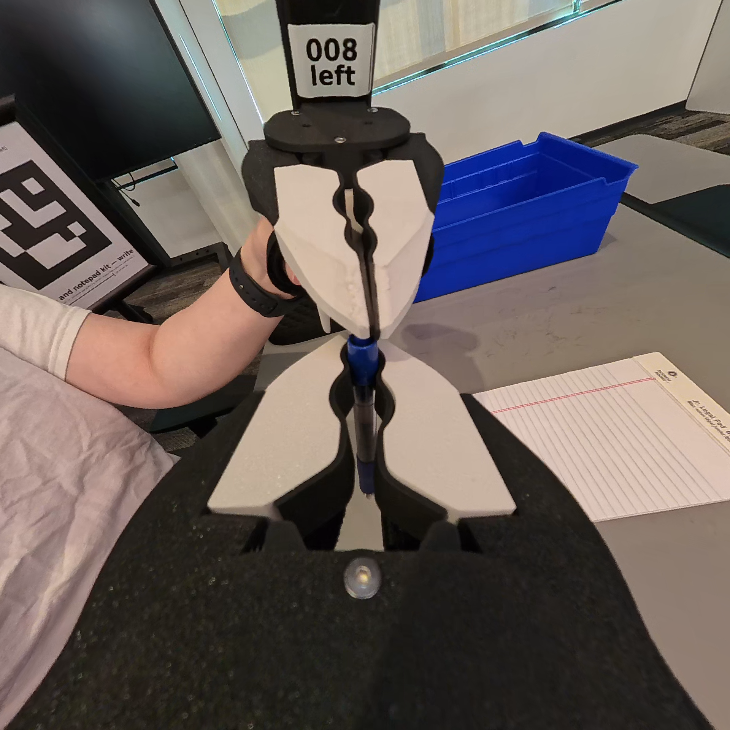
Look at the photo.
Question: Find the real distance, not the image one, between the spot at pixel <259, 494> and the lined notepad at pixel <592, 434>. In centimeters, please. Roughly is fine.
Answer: 28

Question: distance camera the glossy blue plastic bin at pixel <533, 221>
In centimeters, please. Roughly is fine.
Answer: 36

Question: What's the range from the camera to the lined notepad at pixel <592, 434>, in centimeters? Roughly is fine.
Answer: 25

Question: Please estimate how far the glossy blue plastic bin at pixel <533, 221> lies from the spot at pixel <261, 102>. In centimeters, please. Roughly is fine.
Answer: 271

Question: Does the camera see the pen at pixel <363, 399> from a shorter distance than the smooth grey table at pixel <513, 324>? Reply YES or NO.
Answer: YES

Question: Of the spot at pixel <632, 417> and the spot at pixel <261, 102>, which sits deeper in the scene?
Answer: spot at pixel <261, 102>

